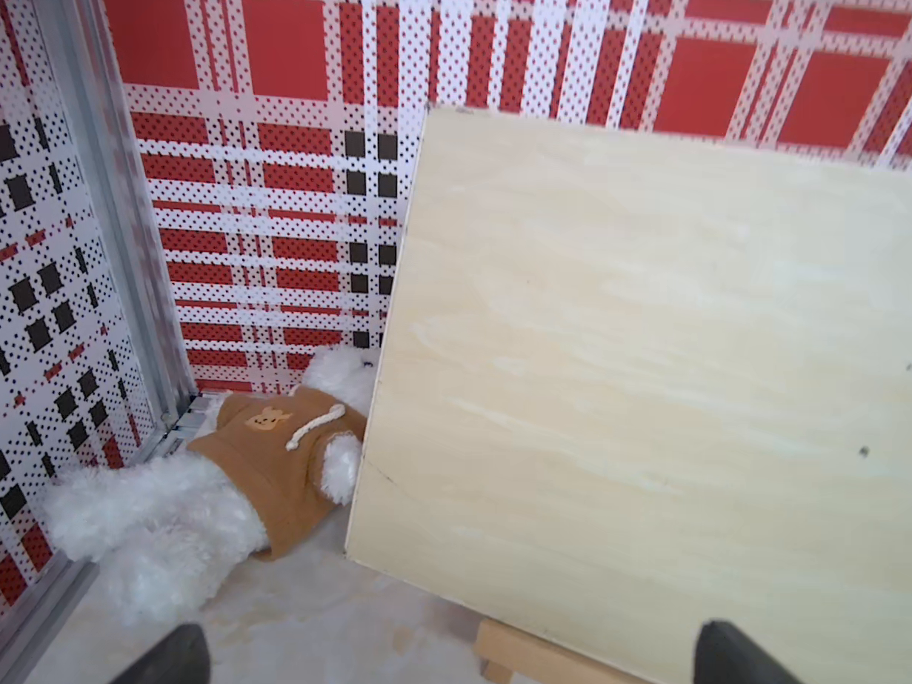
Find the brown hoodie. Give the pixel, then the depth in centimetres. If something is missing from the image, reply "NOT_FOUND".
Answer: (221, 491), 35.9cm
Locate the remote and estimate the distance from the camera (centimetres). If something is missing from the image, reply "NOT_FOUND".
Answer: NOT_FOUND
